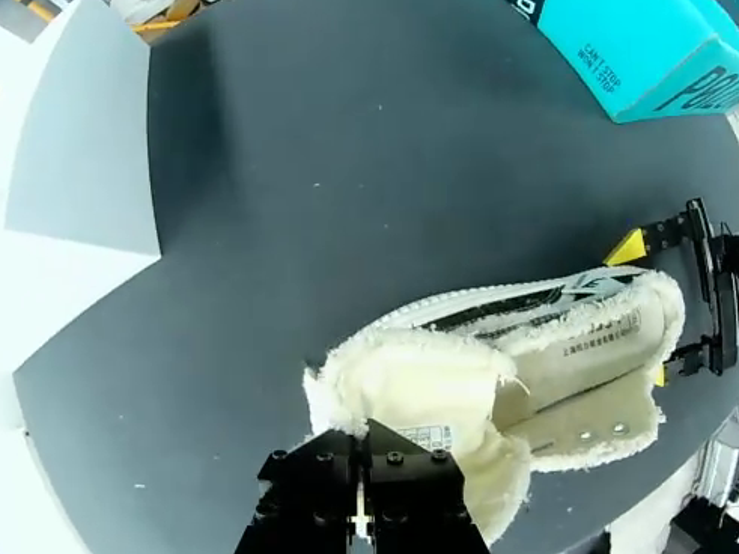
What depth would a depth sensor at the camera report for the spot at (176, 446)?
19.7 centimetres.
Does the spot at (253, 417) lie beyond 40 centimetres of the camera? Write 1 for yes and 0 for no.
0
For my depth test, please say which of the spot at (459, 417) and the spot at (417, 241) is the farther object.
That would be the spot at (417, 241).
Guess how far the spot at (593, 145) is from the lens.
Roughly 20.2 centimetres.
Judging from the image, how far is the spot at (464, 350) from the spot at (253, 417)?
Looks like 15.3 centimetres.
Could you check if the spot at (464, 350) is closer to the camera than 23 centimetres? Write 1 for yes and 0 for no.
1
